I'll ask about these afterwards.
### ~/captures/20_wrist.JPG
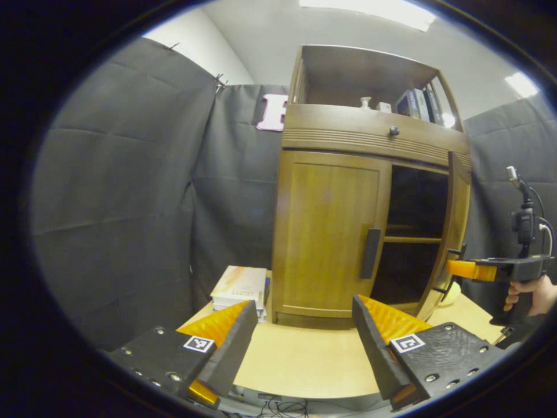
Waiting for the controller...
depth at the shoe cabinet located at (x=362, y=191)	0.181m
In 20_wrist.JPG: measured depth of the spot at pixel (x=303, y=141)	0.193m
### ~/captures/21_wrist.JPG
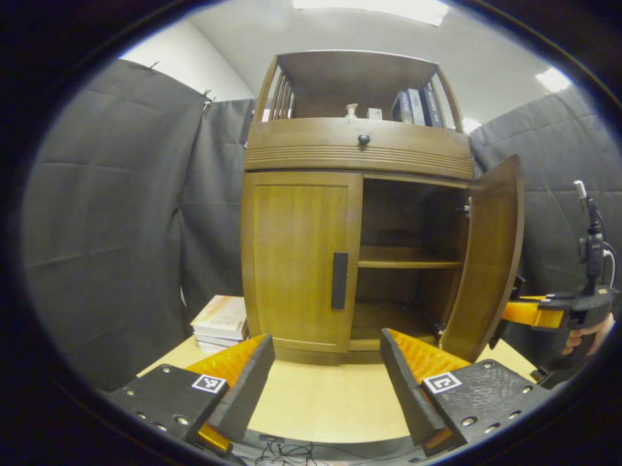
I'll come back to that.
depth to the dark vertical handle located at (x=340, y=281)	0.198m
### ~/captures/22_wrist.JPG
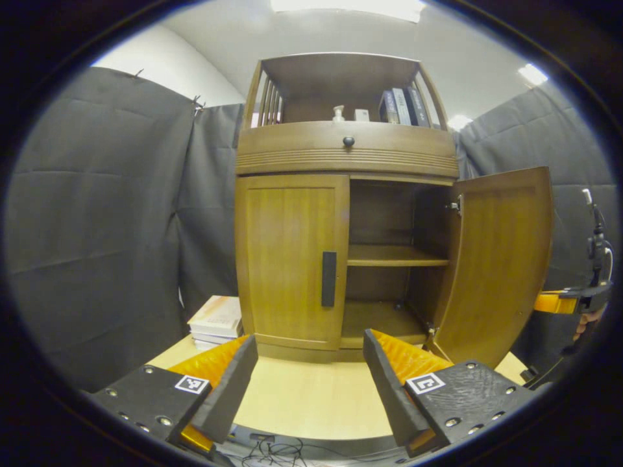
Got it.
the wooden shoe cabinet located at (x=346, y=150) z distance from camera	0.188m
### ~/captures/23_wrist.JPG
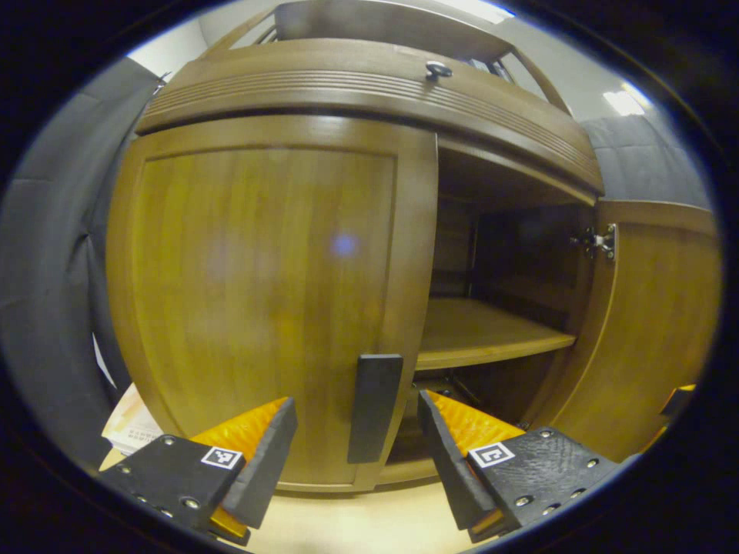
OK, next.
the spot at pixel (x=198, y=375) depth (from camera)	0.138m
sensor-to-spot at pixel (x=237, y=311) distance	0.132m
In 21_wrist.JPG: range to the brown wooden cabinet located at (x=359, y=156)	0.182m
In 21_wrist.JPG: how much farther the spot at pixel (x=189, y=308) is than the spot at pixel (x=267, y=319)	0.217m
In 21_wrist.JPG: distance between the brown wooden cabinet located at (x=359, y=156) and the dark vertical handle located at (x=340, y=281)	0.142m
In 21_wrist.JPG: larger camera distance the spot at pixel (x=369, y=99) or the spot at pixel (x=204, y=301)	the spot at pixel (x=204, y=301)
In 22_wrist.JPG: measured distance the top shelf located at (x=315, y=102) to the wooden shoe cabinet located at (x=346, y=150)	0.246m
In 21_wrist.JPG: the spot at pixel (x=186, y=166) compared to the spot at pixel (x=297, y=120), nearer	the spot at pixel (x=297, y=120)
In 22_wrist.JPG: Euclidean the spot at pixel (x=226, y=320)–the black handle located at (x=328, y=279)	0.185m
